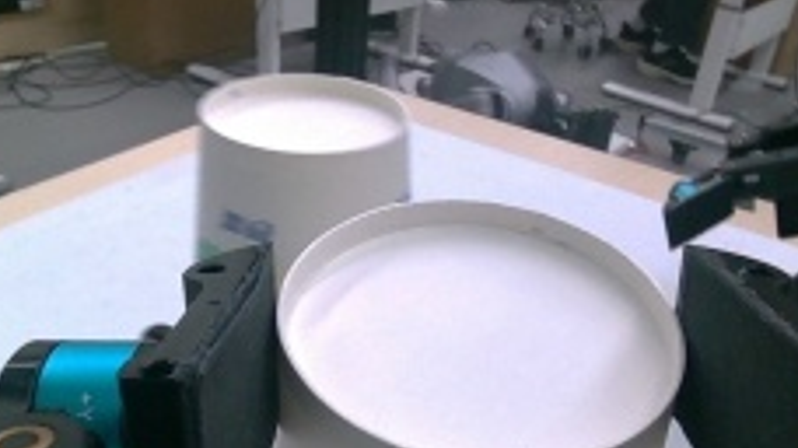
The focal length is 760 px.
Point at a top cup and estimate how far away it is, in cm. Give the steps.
Location: (302, 145)
Endpoints: (201, 176), (407, 176)
Apparent size = 407 − 201 = 206 px
True size ≈ 5.1 cm
Depth = focal length × true size / apparent size = 760 × 5.1 / 206 = 18.8 cm
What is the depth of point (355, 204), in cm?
18.2
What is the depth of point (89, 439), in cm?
7.1
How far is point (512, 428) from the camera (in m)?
0.084
